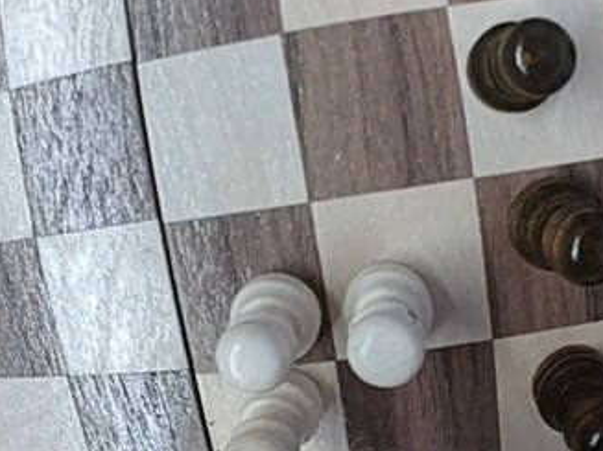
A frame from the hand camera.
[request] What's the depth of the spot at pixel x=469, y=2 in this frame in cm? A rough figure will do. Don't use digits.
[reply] ten centimetres
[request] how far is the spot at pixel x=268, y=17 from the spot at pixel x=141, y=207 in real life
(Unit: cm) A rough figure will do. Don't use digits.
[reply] four centimetres
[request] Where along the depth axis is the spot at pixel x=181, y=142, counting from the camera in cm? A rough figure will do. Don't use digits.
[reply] eleven centimetres
